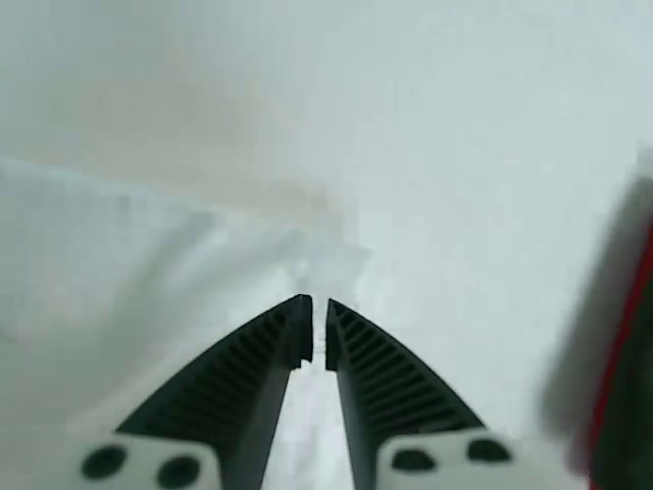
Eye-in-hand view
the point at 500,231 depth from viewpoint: 204 mm
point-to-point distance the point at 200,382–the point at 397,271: 124 mm
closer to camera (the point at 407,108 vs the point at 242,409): the point at 242,409
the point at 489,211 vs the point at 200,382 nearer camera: the point at 200,382
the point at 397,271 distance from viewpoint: 204 mm
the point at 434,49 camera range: 198 mm
